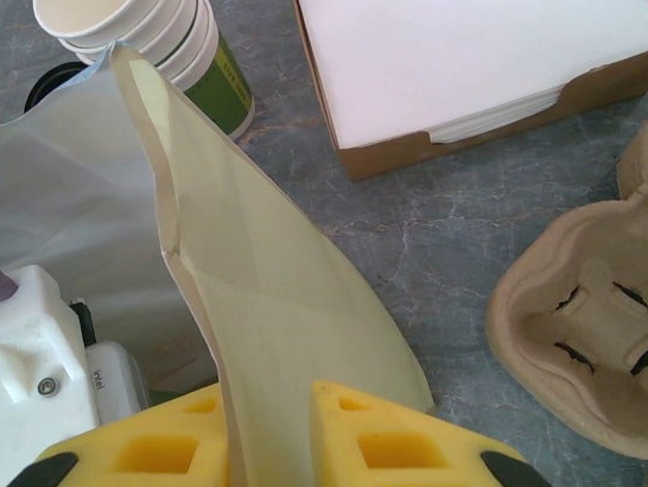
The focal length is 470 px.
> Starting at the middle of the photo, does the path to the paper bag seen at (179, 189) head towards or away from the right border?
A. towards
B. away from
B.
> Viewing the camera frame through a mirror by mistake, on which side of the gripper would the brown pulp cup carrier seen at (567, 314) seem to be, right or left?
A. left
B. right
A.
